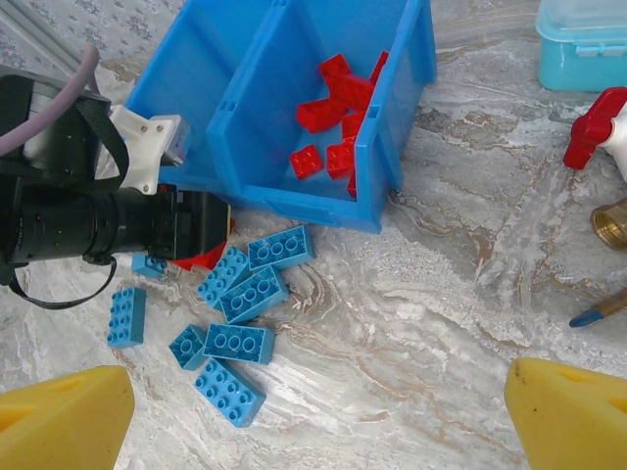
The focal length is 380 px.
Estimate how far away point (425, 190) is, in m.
0.376
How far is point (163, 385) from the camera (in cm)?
39.6
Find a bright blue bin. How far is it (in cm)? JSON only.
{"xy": [238, 93], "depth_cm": 36.1}
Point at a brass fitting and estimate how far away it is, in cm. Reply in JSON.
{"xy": [608, 219], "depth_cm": 29.3}
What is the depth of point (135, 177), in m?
0.332
